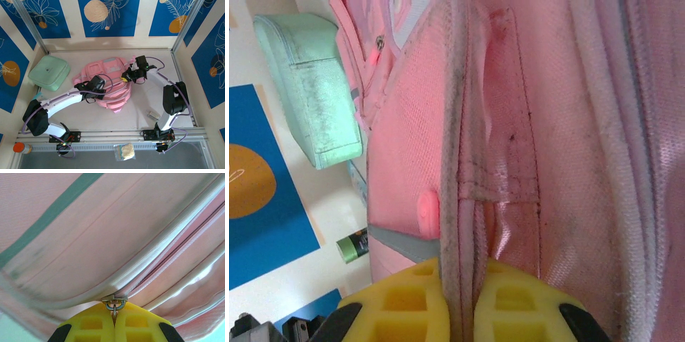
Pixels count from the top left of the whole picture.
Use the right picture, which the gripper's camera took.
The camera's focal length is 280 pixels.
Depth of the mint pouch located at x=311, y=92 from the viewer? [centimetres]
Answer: 44.4
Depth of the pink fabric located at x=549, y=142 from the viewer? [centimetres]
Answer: 9.2
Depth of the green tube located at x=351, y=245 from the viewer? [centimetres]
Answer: 54.5
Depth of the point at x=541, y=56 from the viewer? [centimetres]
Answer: 8.8
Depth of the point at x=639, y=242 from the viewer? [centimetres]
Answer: 7.3
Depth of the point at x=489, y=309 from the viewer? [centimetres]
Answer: 6.1
